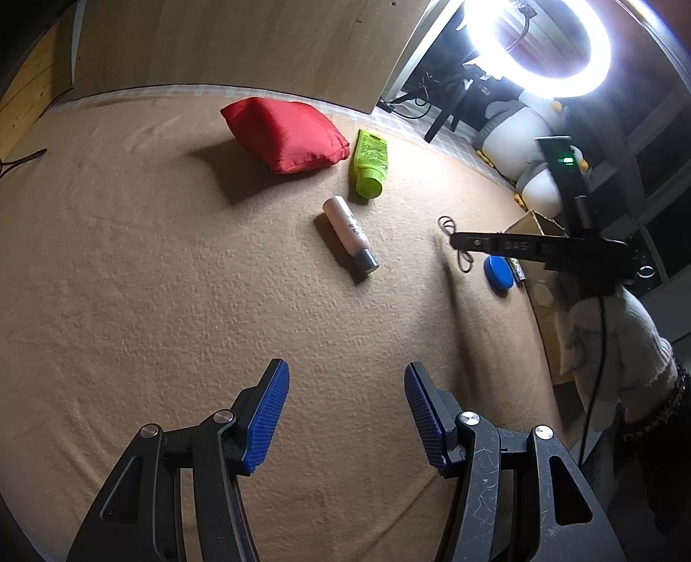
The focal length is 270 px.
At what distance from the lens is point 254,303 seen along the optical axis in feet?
0.58

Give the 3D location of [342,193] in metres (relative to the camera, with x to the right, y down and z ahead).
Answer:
(-0.004, -0.103, 0.258)

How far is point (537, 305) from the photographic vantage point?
0.32 m

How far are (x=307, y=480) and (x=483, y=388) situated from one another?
0.602 feet

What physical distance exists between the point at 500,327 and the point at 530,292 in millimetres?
117

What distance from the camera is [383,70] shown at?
0.31 metres

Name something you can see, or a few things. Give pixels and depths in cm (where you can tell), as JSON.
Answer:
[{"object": "bright ring light", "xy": [540, 44]}, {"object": "white glove", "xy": [612, 337]}, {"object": "tan blanket", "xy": [173, 280], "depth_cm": 15.9}]

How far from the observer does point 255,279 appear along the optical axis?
0.608ft

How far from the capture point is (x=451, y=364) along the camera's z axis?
0.731 feet

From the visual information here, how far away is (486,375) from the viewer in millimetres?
234

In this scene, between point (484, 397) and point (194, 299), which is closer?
point (194, 299)

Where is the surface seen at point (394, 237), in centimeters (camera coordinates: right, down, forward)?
(4.8, -5.7, 26.0)

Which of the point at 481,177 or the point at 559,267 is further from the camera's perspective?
the point at 481,177

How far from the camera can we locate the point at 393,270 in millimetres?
240

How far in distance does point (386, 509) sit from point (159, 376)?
0.18 metres

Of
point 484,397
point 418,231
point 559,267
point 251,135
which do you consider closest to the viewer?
point 559,267

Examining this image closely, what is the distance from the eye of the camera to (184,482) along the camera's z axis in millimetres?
109

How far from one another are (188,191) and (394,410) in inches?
9.79
